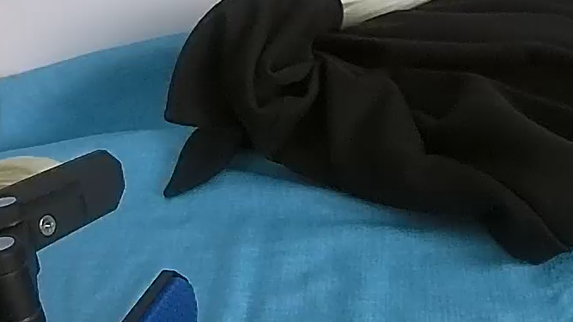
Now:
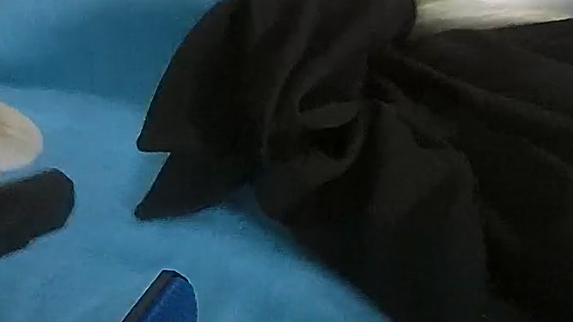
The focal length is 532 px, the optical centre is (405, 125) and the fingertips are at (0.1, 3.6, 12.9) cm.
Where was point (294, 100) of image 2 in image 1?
[266, 69]
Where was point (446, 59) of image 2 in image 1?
[368, 29]
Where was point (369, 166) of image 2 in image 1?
[326, 101]
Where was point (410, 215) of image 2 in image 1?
[360, 122]
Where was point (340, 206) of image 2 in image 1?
[312, 136]
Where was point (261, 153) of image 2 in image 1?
[251, 104]
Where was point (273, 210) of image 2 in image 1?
[267, 154]
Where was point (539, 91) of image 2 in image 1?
[438, 33]
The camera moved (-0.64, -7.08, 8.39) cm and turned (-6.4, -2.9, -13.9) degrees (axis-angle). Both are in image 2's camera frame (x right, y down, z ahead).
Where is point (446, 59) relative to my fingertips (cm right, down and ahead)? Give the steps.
Match in image 1: (368, 29)
Lens distortion: small
With the camera's turn undone = (368, 29) rotated by (6.4, 2.9, 13.9) degrees = (426, -36)
Disparity in y = -36 - 59 = -95 px
Pixels from centre = -36 - 125 = -161 px
Depth = (focal length * move down - pixels from centre * move ahead) / disparity = (532 * (-7.08) - (-161) * 8.39) / (-95) = (-3766.56 - (-1350.79)) / (-95) = -2415.77 / (-95) = 25.4 cm
Right of the camera = (x - centre x) * depth / focal length = (446 - 405) * 25.4 / 532 = 2.0 cm
Down from the camera = (y - centre y) * depth / focal length = (59 - 125) * 25.4 / 532 = -3.2 cm
From the fingertips = (right, down, depth) - fingertips = (2.0, -3.2, 25.4) - (0.1, 3.6, 12.9) = (1.9, -6.8, 12.5) cm
If I closed now, would that point be between the fingertips? no
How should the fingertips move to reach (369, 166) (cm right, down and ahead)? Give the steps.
Match in image 1: (326, 101)
Lens distortion: small
With the camera's turn undone = (326, 101) rotated by (6.4, 2.9, 13.9) degrees = (368, 27)
Disparity in y = 27 - 166 = -139 px
Pixels from centre = 27 - 125 = -98 px
Depth = (focal length * move down - pixels from centre * move ahead) / disparity = (532 * (-7.08) - (-98) * 8.39) / (-139) = (-3766.56 - (-822.22)) / (-139) = -2944.34 / (-139) = 21.2 cm
Right of the camera = (x - centre x) * depth / focal length = (369 - 405) * 21.2 / 532 = -1.4 cm
Down from the camera = (y - centre y) * depth / focal length = (166 - 125) * 21.2 / 532 = 1.6 cm
From the fingertips = (right, down, depth) - fingertips = (-1.4, 1.6, 21.2) - (0.1, 3.6, 12.9) = (-1.5, -2.0, 8.3) cm
If I closed now, would that point be between the fingertips? no
